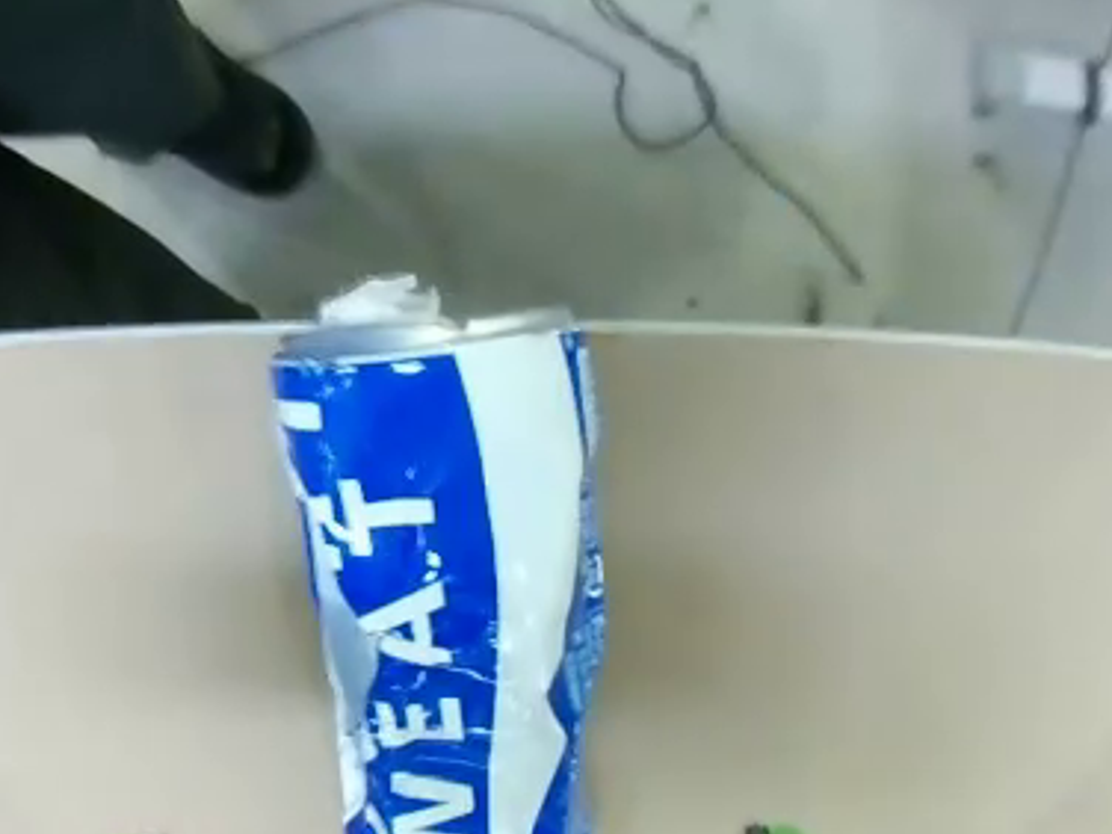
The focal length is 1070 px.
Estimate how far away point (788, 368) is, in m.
0.197
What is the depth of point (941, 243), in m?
0.948
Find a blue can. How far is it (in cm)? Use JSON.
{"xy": [442, 442], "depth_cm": 15.7}
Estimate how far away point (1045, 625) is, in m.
0.206
